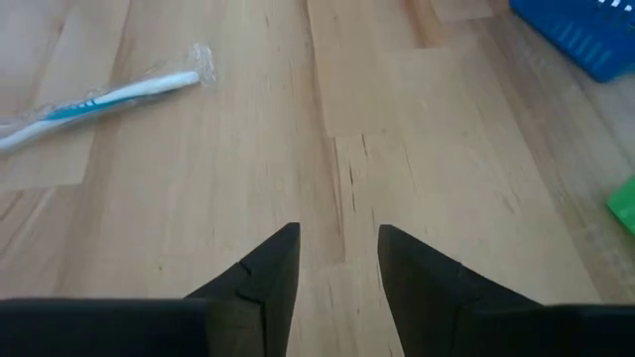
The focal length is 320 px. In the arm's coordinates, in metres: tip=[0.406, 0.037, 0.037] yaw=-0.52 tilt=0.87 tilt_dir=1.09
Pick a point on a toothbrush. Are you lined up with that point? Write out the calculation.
Toothbrush: at (73, 113)
Where the gripper would land if it went straight down: (342, 271)
Gap right in the picture ≈ -0.155 m
Gap up in the picture ≈ 0.090 m
Picture right, in the arm's axes = (cos(yaw), sin(yaw)) = (cos(-0.52), sin(-0.52)) = (0.868, -0.497)
Picture up, in the arm's axes = (-sin(yaw), cos(yaw)) = (0.497, 0.868)
Move = gap right × picture right + gap up × picture up = -0.155 × (0.868, -0.497) + 0.090 × (0.497, 0.868) = (-0.090, 0.155) m
Target = tip + move = (0.406, 0.037) + (-0.090, 0.155) = (0.316, 0.192) m
Distance to move = √((-0.090)² + 0.155²) = 0.179 m
Lined up (within 0.02 m)? 0.179 ≥ 0.02, so no
